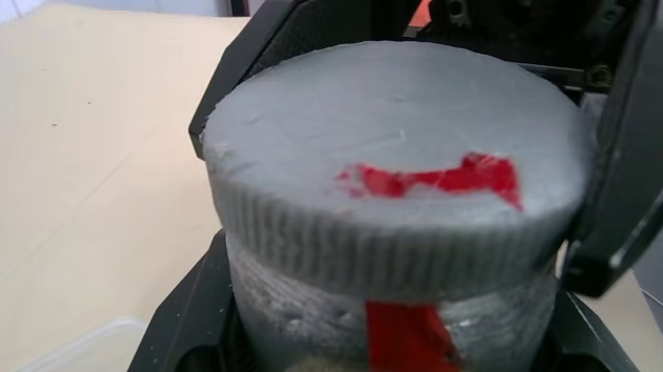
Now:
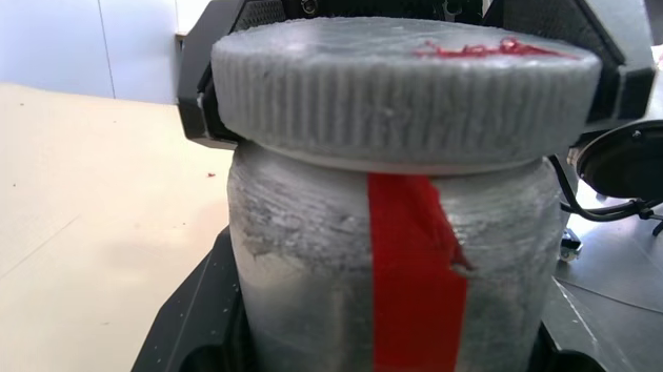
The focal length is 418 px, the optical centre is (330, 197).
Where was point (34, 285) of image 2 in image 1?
[114, 193]
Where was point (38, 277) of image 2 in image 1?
[117, 186]
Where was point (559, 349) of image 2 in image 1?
on the gripper
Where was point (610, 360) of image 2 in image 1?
on the gripper
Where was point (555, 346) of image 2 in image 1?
on the gripper
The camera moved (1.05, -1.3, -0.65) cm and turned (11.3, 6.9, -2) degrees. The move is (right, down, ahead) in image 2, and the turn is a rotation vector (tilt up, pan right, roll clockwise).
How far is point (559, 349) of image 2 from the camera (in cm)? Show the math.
Match in image 1: it moves with the camera, so can't triangulate
Depth: about 5.8 cm
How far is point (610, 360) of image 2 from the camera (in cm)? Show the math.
Match in image 1: it moves with the camera, so can't triangulate
Depth: about 5.8 cm
